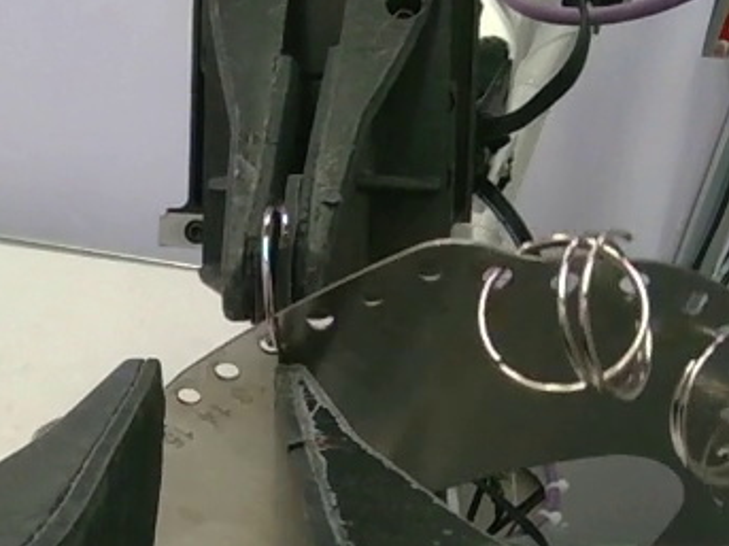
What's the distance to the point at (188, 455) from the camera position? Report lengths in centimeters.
About 14.2 cm from the camera.
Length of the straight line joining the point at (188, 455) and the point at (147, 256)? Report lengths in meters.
0.778 m or so.
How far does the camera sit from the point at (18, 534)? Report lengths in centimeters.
The point at (18, 534) sits about 7.6 cm away.
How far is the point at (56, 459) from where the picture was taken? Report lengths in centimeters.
It's about 9.6 cm away.
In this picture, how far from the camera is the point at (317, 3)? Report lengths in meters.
I'd say 0.213 m.
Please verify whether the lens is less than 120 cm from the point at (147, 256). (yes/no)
yes
